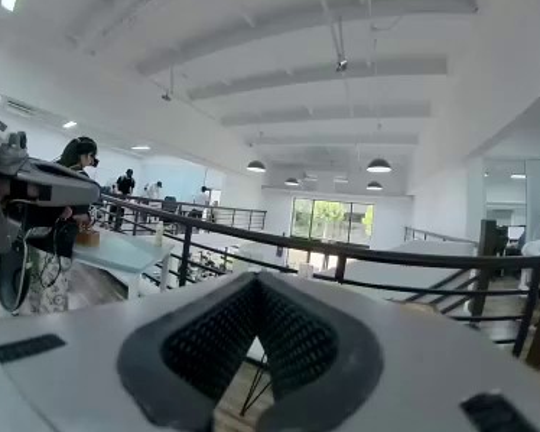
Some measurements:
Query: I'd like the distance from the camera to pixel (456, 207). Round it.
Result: 11ft
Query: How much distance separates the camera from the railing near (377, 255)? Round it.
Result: 5ft
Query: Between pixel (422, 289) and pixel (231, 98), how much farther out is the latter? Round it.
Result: 11ft
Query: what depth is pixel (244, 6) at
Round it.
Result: 6ft
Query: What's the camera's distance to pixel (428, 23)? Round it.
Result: 6ft
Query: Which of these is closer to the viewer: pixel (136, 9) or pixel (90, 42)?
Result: Pixel (136, 9)
